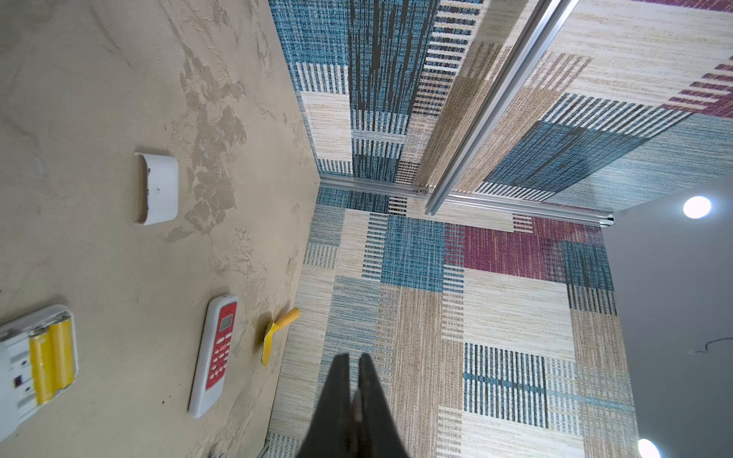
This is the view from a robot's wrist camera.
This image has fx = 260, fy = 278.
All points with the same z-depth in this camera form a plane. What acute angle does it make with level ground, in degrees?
89 degrees.
